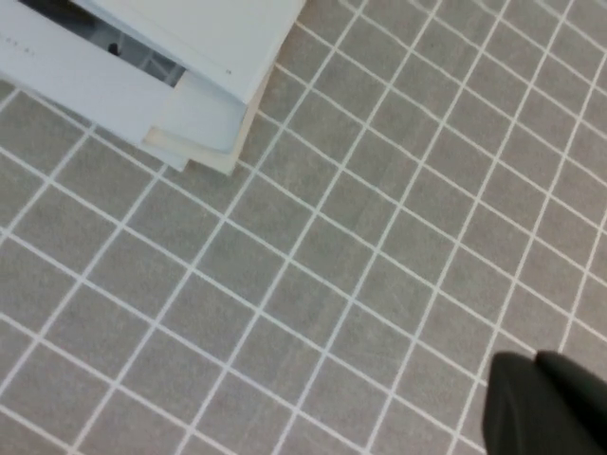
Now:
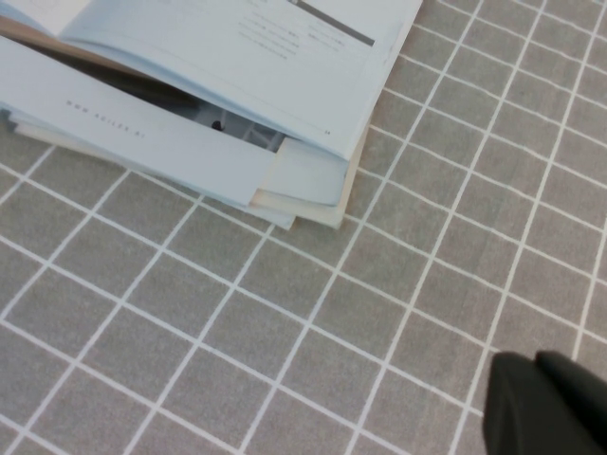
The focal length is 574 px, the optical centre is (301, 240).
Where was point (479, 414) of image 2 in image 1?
[333, 357]
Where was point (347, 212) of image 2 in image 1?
[241, 159]
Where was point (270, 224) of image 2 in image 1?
[163, 164]
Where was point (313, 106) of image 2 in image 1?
[219, 41]
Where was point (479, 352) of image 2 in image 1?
[344, 304]
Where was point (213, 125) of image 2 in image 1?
[110, 48]
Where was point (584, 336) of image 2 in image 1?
[438, 295]
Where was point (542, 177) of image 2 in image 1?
[432, 139]
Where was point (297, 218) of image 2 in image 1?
[190, 161]
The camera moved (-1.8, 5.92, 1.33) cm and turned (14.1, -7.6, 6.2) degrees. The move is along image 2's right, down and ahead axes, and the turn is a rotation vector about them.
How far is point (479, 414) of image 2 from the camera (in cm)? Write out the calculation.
Match in image 1: (333, 357)
Lens distortion: small
With the camera's turn undone = (333, 357) rotated by (-14.1, 7.6, -6.2) degrees = (439, 510)
Parallax in y = 510 - 414 = 96 px
Pixels from centre = 510 - 240 = 270 px
Depth = (focal length · move down - pixels from centre · move ahead) / parallax = (574 · 5.92 - 270 · 1.33) / 96 = (3398.08 - 359.1) / 96 = 3038.98 / 96 = 31.7 cm
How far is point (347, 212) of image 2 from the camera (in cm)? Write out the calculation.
Match in image 1: (241, 159)
Lens distortion: small
With the camera's turn undone = (241, 159) rotated by (-14.1, 7.6, -6.2) degrees = (317, 304)
Parallax in y = 304 - 212 = 92 px
Pixels from centre = 304 - 240 = 64 px
Depth = (focal length · move down - pixels from centre · move ahead) / parallax = (574 · 5.92 - 64 · 1.33) / 92 = (3398.08 - 85.12) / 92 = 3312.96 / 92 = 36.0 cm
